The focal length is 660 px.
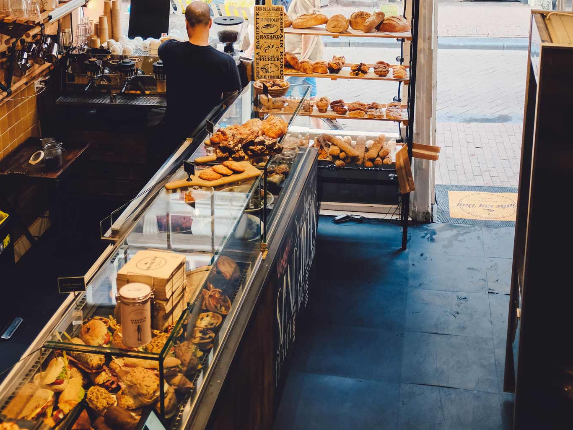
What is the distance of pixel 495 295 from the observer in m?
4.69

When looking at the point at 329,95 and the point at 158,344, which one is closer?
the point at 158,344

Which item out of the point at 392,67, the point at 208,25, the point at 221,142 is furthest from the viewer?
the point at 392,67

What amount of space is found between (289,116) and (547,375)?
2064mm

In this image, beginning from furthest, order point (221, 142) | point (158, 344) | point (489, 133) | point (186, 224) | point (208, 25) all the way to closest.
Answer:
point (489, 133) > point (208, 25) > point (221, 142) > point (186, 224) > point (158, 344)

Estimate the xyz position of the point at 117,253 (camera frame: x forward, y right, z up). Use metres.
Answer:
(2.37, -0.61, -0.14)

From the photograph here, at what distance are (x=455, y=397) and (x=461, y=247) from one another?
1.90 metres

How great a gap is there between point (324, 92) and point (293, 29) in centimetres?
363

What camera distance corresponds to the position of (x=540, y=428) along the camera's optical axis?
2.78 metres

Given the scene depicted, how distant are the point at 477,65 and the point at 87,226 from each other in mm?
7380

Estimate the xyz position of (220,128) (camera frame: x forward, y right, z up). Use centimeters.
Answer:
(352, -35, 46)

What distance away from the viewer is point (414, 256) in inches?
207

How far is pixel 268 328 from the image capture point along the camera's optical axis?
3052 mm

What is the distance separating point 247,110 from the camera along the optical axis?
4.00 metres

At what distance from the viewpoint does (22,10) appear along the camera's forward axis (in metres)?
4.48

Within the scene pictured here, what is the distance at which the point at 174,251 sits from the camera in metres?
2.40

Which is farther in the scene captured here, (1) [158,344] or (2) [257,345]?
(2) [257,345]

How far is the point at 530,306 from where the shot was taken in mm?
2592

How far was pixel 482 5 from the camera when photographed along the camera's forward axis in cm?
1400

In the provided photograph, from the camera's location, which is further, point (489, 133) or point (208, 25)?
point (489, 133)

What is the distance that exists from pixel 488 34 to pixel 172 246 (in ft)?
36.6

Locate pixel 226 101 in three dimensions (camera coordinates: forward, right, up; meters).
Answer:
(4.09, -0.37, 0.70)

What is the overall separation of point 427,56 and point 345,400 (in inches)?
119
